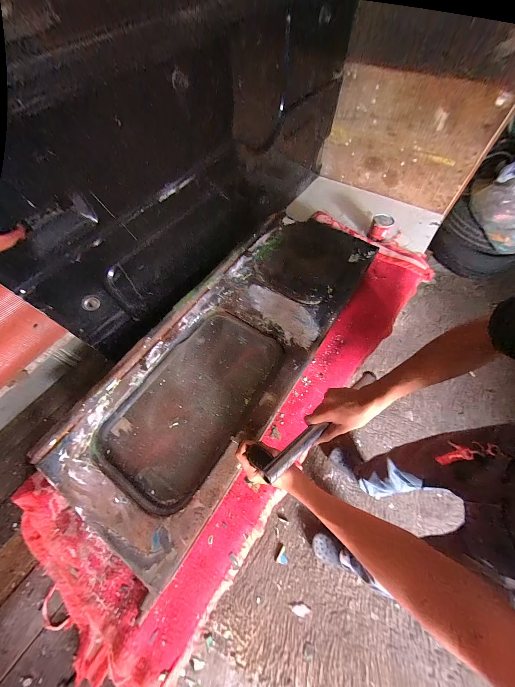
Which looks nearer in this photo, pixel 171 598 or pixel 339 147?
pixel 171 598

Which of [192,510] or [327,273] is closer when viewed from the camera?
[192,510]

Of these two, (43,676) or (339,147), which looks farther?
(339,147)

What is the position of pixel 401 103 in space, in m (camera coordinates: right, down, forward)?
(0.468, -0.780, 0.770)

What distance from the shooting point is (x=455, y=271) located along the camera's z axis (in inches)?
61.13

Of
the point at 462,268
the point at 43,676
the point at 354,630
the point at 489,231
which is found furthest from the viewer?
the point at 462,268

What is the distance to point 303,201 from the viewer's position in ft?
3.192

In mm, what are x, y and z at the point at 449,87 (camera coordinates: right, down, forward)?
(535, -710, 659)

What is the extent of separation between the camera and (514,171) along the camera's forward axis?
46.20 inches

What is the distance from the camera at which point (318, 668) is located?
83.0cm

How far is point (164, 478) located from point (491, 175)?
1977 mm

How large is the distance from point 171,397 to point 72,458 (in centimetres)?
22.4

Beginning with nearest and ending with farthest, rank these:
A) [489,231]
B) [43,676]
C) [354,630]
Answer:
[43,676]
[354,630]
[489,231]

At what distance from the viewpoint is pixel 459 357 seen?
42.5 centimetres

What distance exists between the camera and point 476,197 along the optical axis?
1.253 m

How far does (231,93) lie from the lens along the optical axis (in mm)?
549

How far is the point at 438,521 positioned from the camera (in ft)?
3.323

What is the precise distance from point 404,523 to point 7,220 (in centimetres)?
155.1

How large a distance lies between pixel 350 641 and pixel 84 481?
1122mm

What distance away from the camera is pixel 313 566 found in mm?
954

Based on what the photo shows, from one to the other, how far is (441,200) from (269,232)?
70.5 cm

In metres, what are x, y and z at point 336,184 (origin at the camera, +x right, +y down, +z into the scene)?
(0.352, -0.711, 1.060)

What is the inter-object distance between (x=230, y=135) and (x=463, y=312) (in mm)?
1652
